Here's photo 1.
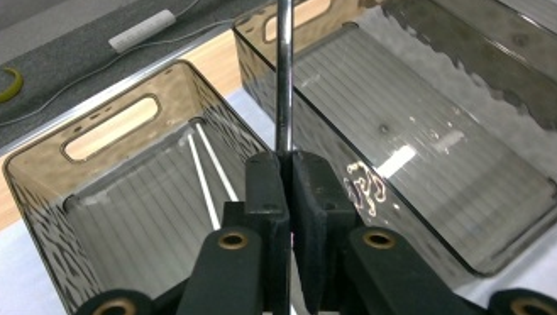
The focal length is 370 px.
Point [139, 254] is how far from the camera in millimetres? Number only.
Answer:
284
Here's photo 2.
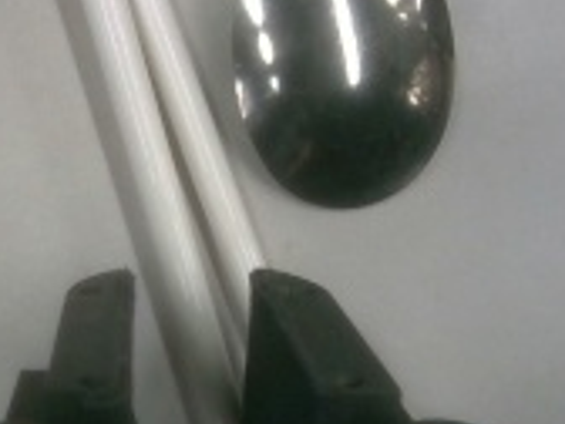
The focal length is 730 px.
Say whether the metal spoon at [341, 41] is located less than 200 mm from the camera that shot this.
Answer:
Yes.
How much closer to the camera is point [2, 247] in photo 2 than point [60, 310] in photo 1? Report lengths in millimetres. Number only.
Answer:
155
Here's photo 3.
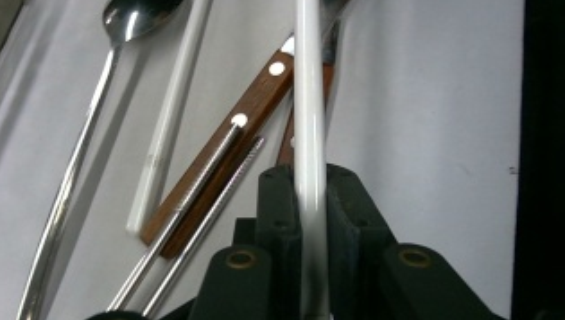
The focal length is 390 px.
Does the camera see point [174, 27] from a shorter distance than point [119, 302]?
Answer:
No.
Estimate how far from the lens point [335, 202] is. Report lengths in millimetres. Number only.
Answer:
85
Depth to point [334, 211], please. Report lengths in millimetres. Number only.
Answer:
85
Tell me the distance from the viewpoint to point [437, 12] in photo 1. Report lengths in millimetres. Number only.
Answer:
320
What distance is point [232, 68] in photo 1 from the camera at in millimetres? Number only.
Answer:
383
